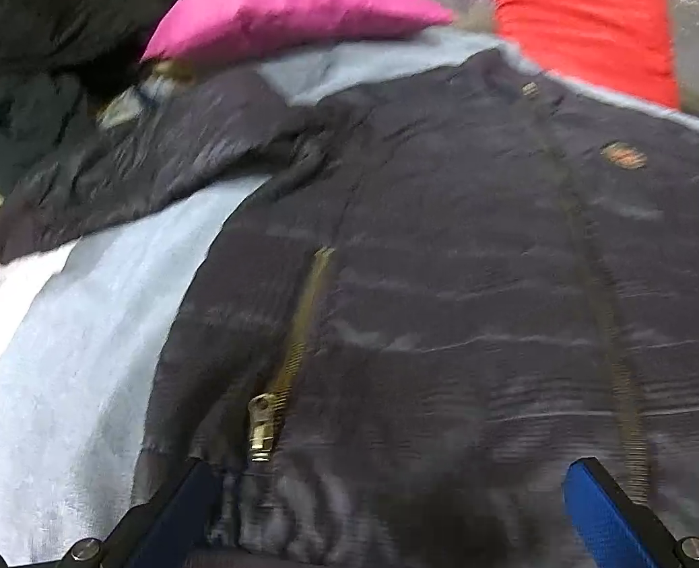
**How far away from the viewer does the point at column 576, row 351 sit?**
approximately 178 mm

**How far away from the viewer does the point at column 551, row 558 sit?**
approximately 113 mm

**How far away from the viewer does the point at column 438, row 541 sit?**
approximately 126 mm

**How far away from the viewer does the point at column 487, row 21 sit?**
approximately 838 mm

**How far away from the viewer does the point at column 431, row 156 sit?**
approximately 349 mm

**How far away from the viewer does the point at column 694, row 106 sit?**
approximately 723 mm

